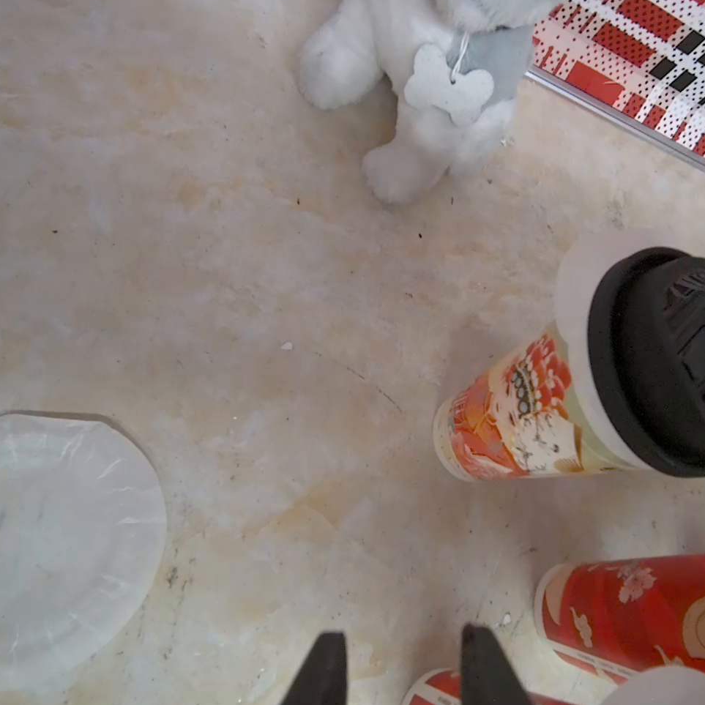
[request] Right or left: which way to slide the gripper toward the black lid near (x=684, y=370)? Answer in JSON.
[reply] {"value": "right"}
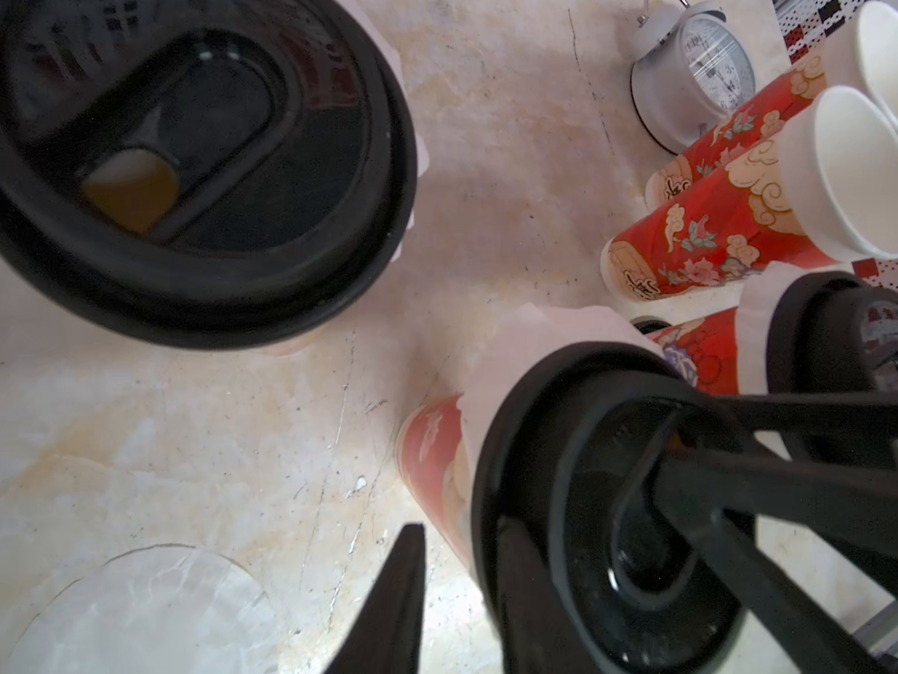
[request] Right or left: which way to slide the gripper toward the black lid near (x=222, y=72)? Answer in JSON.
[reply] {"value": "left"}
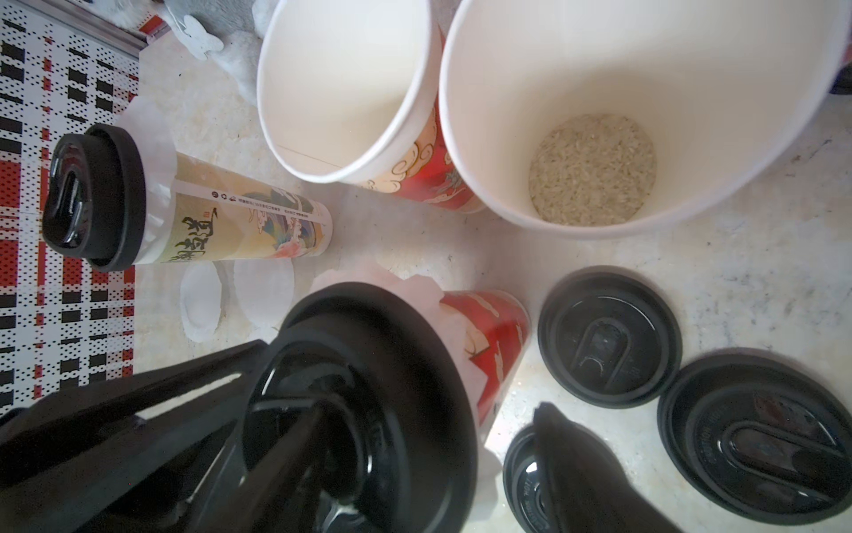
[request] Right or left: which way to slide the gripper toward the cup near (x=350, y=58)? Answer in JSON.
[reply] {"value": "left"}
